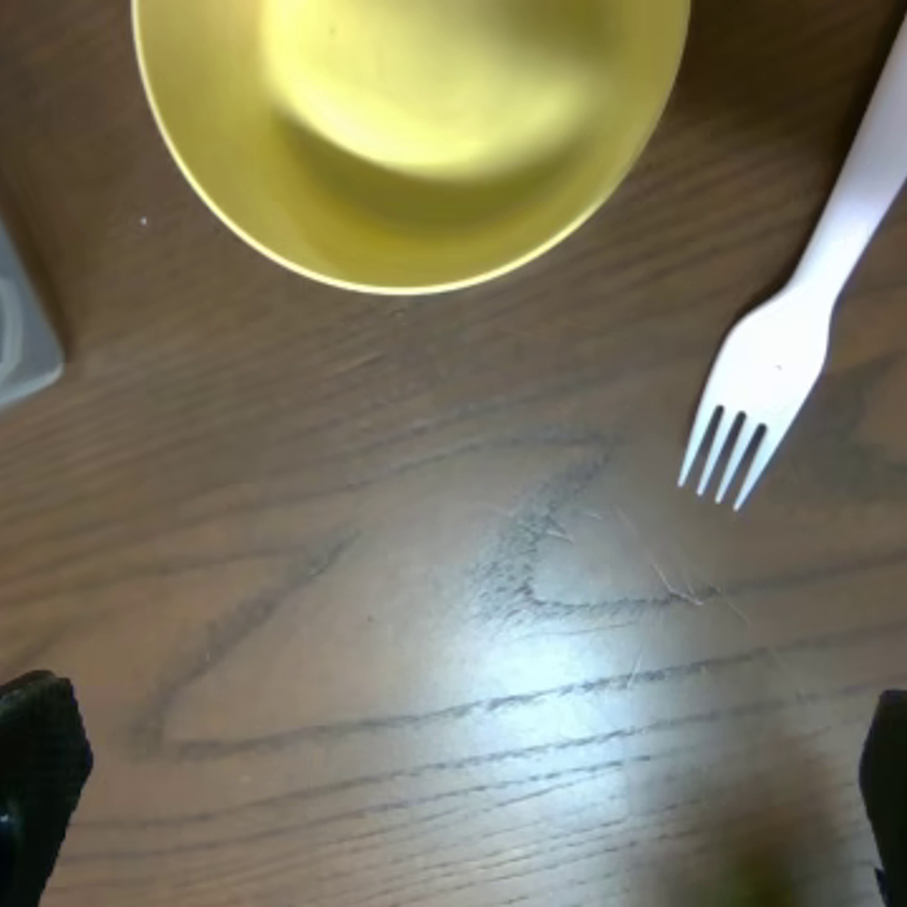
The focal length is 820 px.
- To slip past the white fork located at (810, 318) without contact, should the gripper travel along the left or right part of the frame?
- left
- Splitting the image down the middle and listing items per half, on which half's list, left or right, does the white fork located at (810, 318) not appear?
- left
